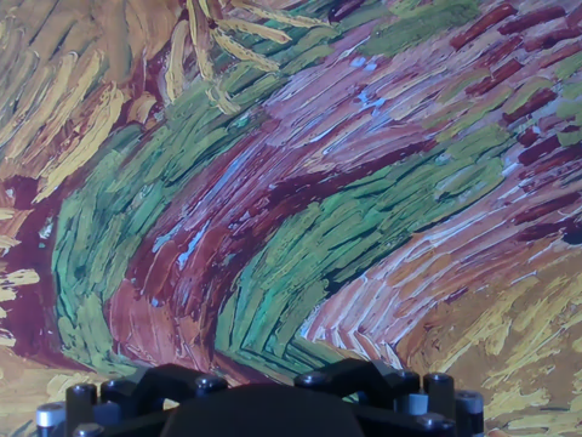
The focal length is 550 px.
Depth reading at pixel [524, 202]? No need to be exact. ~431 millimeters
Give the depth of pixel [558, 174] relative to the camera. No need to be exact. ~432 millimeters
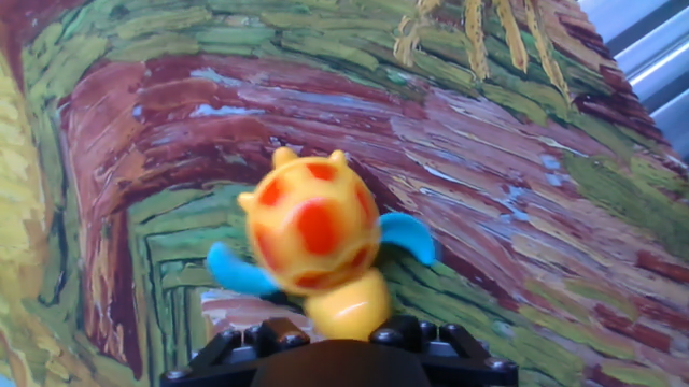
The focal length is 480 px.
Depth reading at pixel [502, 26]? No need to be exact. ~282 millimeters
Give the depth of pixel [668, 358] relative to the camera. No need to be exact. ~275 millimeters
